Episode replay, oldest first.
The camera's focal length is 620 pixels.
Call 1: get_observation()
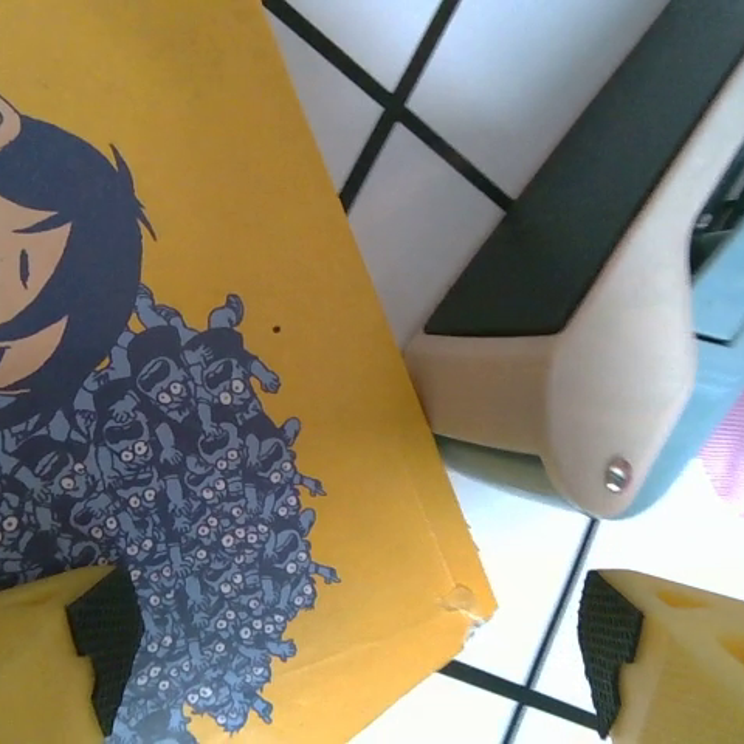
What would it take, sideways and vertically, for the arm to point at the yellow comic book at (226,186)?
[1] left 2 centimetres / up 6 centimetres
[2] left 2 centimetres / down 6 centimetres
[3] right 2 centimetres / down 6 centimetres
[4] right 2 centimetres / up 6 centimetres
[1] left 2 centimetres / up 6 centimetres
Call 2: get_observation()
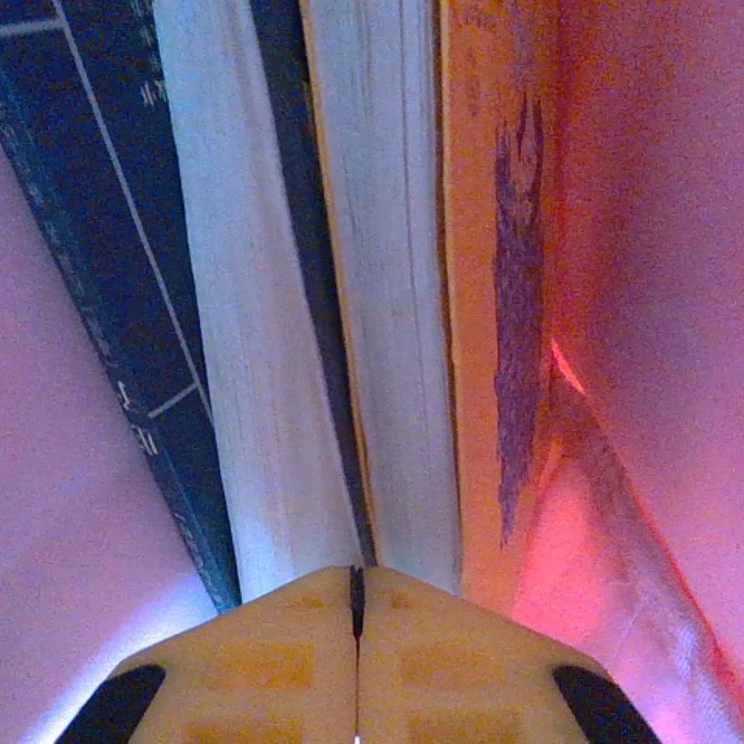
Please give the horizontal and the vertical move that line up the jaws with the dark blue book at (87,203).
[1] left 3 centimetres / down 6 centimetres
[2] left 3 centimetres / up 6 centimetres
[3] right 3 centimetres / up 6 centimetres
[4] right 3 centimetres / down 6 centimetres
[2] left 3 centimetres / up 6 centimetres
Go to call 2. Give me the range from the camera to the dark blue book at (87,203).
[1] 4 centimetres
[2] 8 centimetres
[2] 8 centimetres
